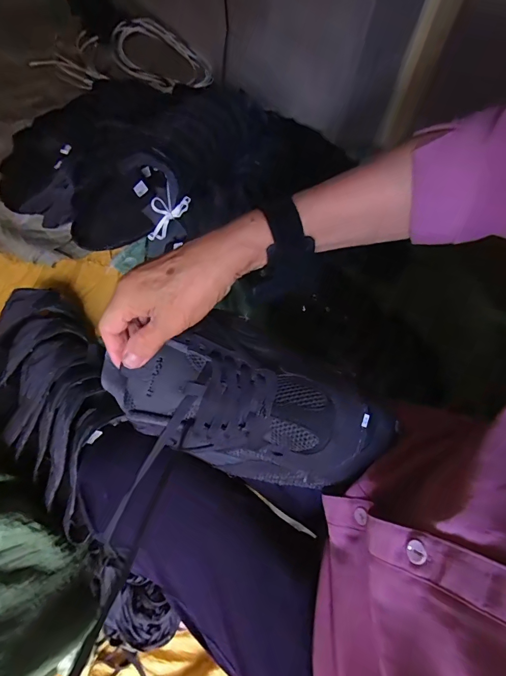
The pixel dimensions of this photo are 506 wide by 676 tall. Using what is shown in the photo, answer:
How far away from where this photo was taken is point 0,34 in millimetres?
1276

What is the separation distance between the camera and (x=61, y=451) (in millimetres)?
651

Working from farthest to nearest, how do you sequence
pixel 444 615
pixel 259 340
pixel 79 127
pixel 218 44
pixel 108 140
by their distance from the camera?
pixel 218 44
pixel 79 127
pixel 108 140
pixel 259 340
pixel 444 615

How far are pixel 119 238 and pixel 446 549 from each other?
34.23 inches

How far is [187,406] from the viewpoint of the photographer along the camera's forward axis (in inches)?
12.56

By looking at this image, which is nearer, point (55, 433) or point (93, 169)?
point (55, 433)

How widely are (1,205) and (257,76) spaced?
2.773ft

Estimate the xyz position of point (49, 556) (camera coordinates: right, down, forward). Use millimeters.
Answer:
(-321, 344, 608)

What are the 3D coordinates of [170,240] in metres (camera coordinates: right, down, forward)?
(-0.200, -0.236, 0.942)

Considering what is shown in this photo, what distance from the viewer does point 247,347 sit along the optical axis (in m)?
0.349

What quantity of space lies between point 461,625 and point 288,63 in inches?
51.44

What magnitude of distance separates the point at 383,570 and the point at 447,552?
47 mm

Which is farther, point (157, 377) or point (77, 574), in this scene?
point (77, 574)

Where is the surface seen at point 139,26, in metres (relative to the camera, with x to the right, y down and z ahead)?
(-0.372, -1.018, 1.264)

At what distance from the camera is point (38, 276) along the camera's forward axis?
37.16 inches

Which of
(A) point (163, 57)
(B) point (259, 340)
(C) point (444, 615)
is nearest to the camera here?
(C) point (444, 615)

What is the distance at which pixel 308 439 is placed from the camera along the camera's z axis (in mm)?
305

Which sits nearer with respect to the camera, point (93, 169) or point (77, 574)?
point (77, 574)

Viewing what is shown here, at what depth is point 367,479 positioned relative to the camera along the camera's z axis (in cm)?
30.8

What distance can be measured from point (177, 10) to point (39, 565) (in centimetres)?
156.0

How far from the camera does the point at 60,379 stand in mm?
693

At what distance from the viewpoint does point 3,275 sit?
94.5 cm

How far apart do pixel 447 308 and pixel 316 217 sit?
669 millimetres
